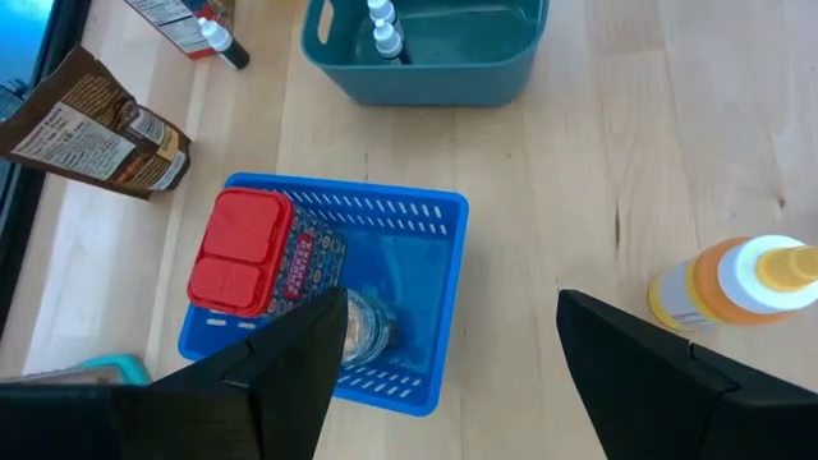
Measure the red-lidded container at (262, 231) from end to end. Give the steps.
Physical size ≈ 6.3 cm
Edge pixels: (254, 316), (284, 196)
Size in pixels = √((284 − 254)² + (316 − 196)²) = 124 px
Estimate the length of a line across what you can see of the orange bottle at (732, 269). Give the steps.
Physical size ≈ 3.3 cm
Edge pixels: (730, 239), (737, 323)
Size in pixels = √((737 − 730)² + (323 − 239)²) = 84 px
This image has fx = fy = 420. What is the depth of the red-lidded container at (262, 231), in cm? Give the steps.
Depth = focal length × physical size ÷ size in pixels = 420 × 6.3 ÷ 124 = 21.3 cm
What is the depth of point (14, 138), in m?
0.24
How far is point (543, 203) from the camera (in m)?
0.27
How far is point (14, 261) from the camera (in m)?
0.35
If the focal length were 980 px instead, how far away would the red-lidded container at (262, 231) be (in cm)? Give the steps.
Depth = focal length × physical size ÷ size in pixels = 980 × 6.3 ÷ 124 = 49.8 cm
